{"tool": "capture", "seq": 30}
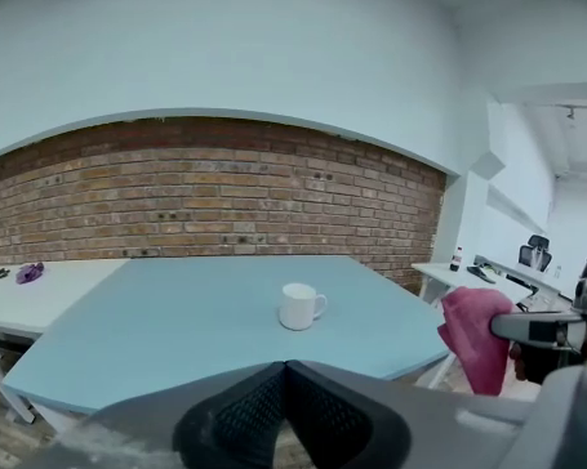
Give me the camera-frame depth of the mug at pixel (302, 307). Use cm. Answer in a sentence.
From where the picture was taken, the mug at pixel (302, 307) is about 41.5 cm away.

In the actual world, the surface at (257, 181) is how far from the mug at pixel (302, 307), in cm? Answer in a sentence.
The mug at pixel (302, 307) lies at a distance from the surface at (257, 181) of about 70.3 cm.

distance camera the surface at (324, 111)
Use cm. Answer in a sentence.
Seen from the camera, the surface at (324, 111) lies at a depth of 84.5 cm.

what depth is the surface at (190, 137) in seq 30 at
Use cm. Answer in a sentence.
The z-distance from the camera to the surface at (190, 137) in seq 30 is 80.4 cm.

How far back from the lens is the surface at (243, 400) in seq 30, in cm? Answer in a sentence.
The surface at (243, 400) in seq 30 has a depth from the camera of 6.0 cm.

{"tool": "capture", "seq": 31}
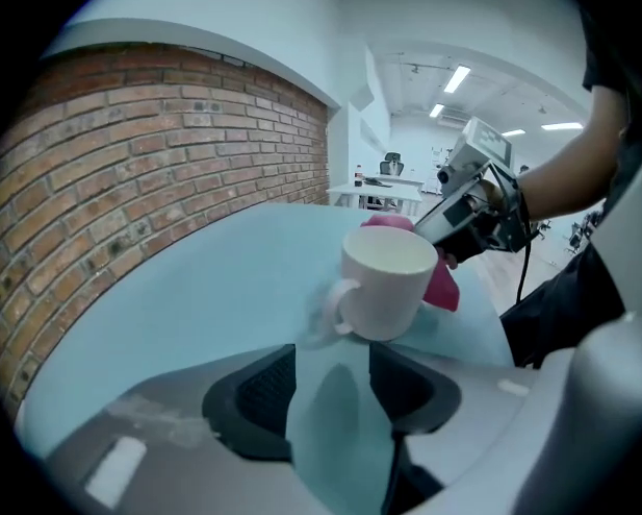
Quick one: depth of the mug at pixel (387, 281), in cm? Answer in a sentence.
The distance from the camera to the mug at pixel (387, 281) is 10.6 cm.

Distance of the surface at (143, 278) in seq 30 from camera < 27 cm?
Nope.

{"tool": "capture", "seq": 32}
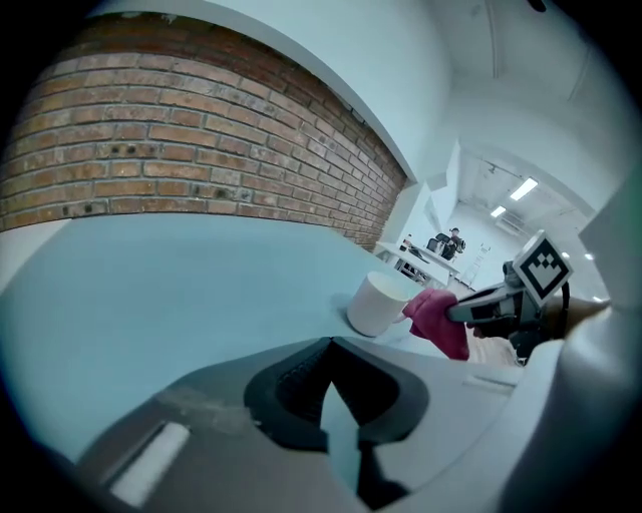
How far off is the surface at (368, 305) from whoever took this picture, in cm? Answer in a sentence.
The surface at (368, 305) appears at a camera distance of 23.3 cm.

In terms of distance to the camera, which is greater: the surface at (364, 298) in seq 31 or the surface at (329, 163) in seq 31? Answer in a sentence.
Depth comparison of the surface at (364, 298) in seq 31 and the surface at (329, 163) in seq 31: the farther is the surface at (329, 163) in seq 31.

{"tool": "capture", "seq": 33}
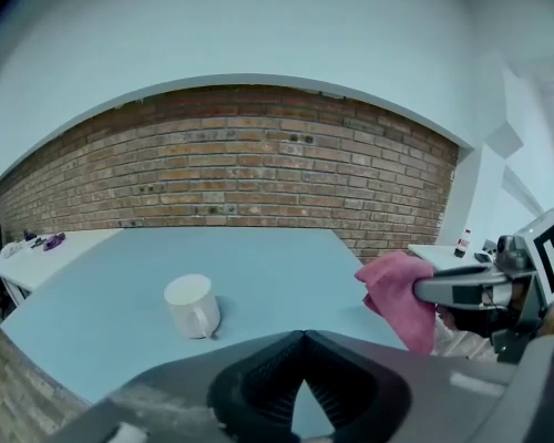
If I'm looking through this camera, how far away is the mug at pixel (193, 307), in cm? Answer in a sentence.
The camera is separated from the mug at pixel (193, 307) by 23.0 cm.

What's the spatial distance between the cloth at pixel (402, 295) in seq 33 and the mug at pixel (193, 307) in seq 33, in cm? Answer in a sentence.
The actual distance between the cloth at pixel (402, 295) in seq 33 and the mug at pixel (193, 307) in seq 33 is close to 30.3 cm.

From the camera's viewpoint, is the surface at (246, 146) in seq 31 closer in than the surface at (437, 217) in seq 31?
Nope.

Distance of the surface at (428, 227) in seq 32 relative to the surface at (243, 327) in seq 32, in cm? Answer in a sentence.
The straight-line distance between the surface at (243, 327) in seq 32 and the surface at (428, 227) in seq 32 is 360.4 cm.

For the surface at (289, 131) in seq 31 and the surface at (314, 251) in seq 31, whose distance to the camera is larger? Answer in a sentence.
When the surface at (289, 131) in seq 31 and the surface at (314, 251) in seq 31 are compared by camera distance, the farther is the surface at (289, 131) in seq 31.

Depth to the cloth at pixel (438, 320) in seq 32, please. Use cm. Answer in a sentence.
Along the camera's viewing axis, the cloth at pixel (438, 320) in seq 32 is 21.1 cm out.

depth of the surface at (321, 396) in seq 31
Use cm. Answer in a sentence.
The camera is separated from the surface at (321, 396) in seq 31 by 10.4 cm.

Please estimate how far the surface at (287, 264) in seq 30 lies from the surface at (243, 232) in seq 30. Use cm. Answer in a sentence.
Measured in 3D, the distance from the surface at (287, 264) in seq 30 to the surface at (243, 232) in seq 30 is 27.7 cm.

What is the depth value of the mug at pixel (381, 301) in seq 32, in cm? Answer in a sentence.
The mug at pixel (381, 301) in seq 32 appears at a camera distance of 21.8 cm.

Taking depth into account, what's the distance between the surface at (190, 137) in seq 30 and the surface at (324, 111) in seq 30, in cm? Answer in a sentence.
The Euclidean distance from the surface at (190, 137) in seq 30 to the surface at (324, 111) in seq 30 measures 62.2 cm.

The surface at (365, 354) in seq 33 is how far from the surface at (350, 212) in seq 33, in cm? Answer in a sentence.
Going straight from the surface at (350, 212) in seq 33 to the surface at (365, 354) in seq 33 covers 87.2 cm.

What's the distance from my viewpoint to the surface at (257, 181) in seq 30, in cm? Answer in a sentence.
The surface at (257, 181) in seq 30 is at a depth of 93.9 cm.

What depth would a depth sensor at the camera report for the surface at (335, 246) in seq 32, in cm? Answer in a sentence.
The surface at (335, 246) in seq 32 has a depth from the camera of 63.8 cm.

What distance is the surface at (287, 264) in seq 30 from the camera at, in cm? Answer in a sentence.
The surface at (287, 264) in seq 30 is at a depth of 90.1 cm.

